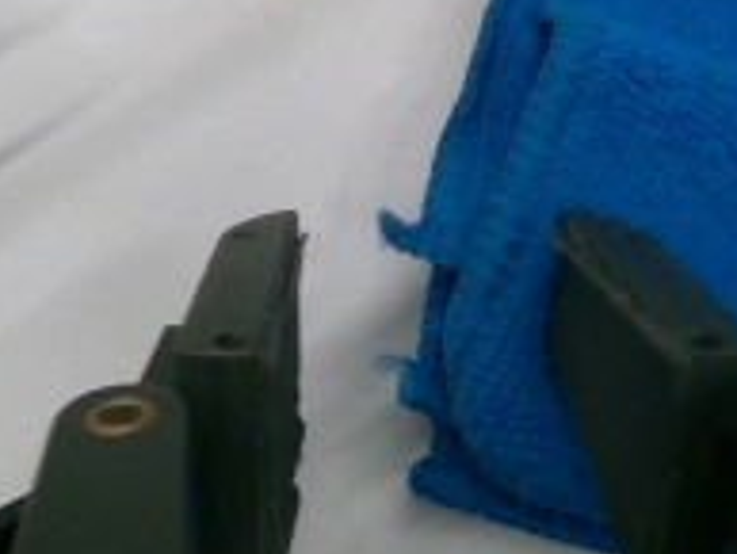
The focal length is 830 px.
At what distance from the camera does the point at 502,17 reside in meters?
0.126

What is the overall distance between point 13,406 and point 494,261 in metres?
0.080

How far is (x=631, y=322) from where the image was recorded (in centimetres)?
7.9

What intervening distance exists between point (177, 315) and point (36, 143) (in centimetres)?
4.4

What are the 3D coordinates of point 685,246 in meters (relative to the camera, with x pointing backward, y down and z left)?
(-0.104, -0.004, -0.039)

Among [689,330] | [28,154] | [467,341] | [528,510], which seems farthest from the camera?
[28,154]

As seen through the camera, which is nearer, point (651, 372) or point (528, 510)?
point (651, 372)

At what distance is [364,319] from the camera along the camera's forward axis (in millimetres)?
134

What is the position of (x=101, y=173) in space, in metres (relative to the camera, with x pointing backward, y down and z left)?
(-0.144, -0.018, 0.047)

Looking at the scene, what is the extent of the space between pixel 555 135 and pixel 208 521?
0.206 ft

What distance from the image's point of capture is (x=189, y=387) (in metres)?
0.073

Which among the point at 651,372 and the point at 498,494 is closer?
the point at 651,372

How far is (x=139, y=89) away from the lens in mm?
151

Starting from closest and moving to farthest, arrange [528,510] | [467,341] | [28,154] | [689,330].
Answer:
[689,330]
[467,341]
[528,510]
[28,154]

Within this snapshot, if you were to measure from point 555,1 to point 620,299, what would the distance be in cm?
5.9

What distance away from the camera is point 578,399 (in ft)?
0.299

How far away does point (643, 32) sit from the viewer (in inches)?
4.59

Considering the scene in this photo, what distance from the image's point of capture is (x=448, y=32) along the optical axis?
154 mm

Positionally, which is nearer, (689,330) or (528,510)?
(689,330)

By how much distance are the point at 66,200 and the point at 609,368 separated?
9.9cm

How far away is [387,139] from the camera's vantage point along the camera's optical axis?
14.6 centimetres

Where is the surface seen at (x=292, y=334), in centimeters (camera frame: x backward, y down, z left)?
(-9.1, 0.6, 0.8)

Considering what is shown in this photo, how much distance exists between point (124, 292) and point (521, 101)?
7.1cm
